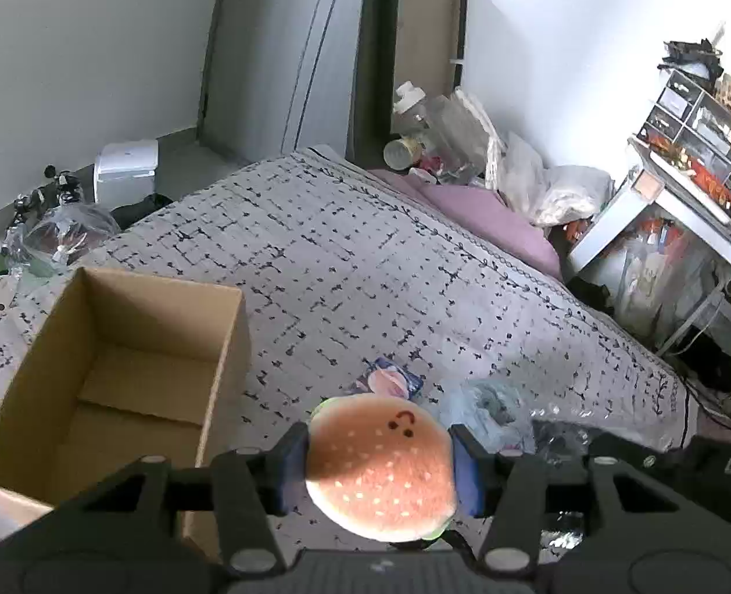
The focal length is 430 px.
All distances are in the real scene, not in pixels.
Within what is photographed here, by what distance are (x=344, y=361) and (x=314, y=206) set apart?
0.836 feet

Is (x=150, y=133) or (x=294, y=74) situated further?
(x=150, y=133)

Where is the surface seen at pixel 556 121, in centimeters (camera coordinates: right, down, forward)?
(45.4, -43.1, 91.3)

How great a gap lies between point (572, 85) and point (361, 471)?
1.033m

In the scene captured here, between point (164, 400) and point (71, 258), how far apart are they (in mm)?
854

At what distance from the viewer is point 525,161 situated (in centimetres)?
80.8

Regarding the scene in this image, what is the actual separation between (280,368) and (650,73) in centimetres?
97.2

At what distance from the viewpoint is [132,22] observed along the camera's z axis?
3.314 ft

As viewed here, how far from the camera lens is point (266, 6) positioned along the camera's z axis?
115.8 cm

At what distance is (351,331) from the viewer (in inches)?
17.90

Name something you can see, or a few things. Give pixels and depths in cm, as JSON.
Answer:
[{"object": "open cardboard box", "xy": [222, 383], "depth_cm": 27.6}, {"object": "patterned bedspread", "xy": [386, 268], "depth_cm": 53.5}, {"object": "burger plush", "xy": [382, 468], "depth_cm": 12.2}]

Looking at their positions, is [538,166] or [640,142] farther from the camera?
[538,166]

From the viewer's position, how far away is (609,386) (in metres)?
0.486

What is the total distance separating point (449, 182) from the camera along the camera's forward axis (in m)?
0.770

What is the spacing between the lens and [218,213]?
20.75 inches

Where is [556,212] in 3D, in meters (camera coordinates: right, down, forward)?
(0.355, -0.163, 0.745)

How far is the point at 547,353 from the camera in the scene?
0.494m

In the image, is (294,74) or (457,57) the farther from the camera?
(294,74)
